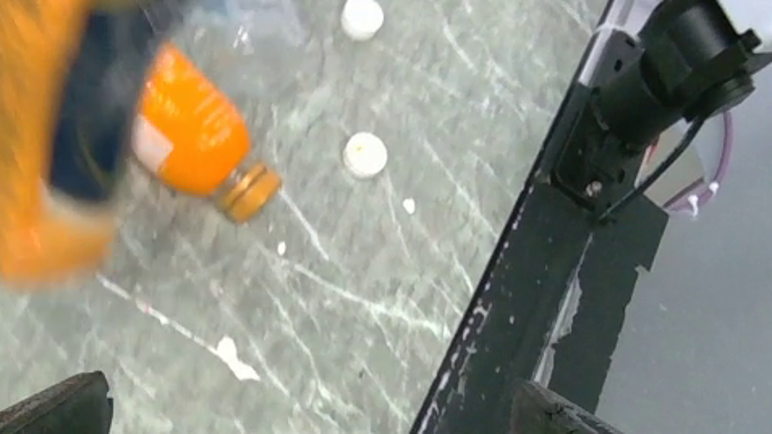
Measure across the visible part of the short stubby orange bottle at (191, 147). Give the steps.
Actual size ~ 6.3 cm
Opposite edges: (160, 179), (233, 106)
Size in the image = sqrt((233 - 160)**2 + (179 - 106)**2) = 103 px
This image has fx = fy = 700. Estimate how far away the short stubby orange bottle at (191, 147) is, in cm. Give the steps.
Distance = focal length * actual size / size in the image = 700 * 6.3 / 103 = 42.8 cm
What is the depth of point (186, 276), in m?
0.436
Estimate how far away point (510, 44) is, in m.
0.603
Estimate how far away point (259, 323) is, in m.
0.443
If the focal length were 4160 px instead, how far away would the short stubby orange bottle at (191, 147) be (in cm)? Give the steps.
Distance = focal length * actual size / size in the image = 4160 * 6.3 / 103 = 254.4 cm
